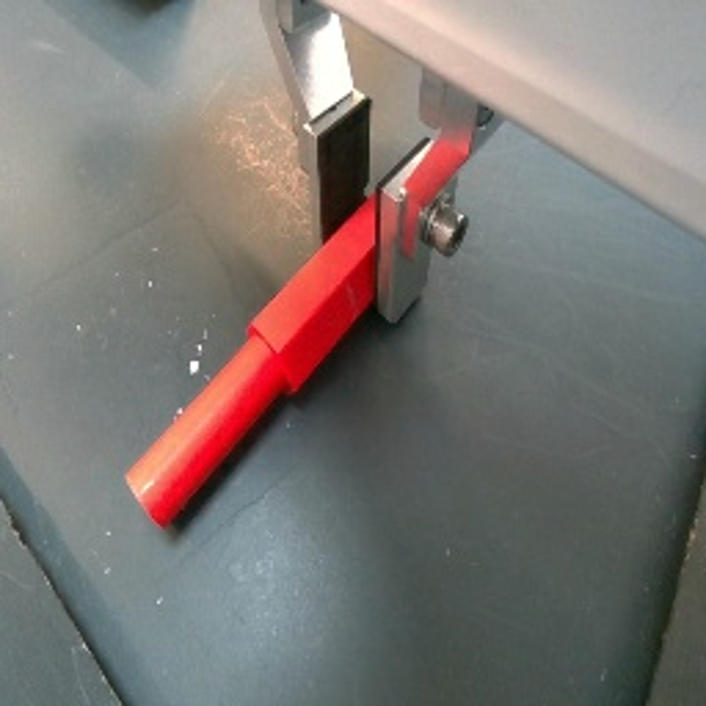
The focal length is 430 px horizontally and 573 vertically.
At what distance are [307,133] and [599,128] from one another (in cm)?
8.9

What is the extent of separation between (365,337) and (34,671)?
10.7 centimetres

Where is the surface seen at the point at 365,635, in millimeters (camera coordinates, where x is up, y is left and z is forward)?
(-54, -5, 110)

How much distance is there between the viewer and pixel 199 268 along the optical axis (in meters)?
0.16

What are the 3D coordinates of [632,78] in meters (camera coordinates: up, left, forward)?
(0.027, -0.038, 0.056)

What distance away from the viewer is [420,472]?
0.13 metres

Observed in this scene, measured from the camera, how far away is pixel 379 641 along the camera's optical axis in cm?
10.9

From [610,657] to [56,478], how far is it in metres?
0.16

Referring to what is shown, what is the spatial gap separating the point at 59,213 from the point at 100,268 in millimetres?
31

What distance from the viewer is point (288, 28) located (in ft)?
0.39

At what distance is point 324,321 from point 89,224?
0.10 metres

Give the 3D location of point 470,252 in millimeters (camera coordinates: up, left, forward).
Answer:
(28, -46, 158)

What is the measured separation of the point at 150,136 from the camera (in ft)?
0.61

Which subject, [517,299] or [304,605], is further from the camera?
[517,299]

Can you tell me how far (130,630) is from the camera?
0.363ft

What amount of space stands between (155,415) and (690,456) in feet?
0.53

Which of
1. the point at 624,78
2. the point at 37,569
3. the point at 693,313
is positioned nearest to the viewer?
the point at 624,78

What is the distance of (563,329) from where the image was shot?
14.5 cm

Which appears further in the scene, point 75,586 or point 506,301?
point 506,301

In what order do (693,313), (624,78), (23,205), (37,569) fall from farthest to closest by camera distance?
1. (23,205)
2. (693,313)
3. (37,569)
4. (624,78)

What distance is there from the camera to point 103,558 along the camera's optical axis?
0.12m

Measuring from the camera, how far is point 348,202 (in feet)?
0.51
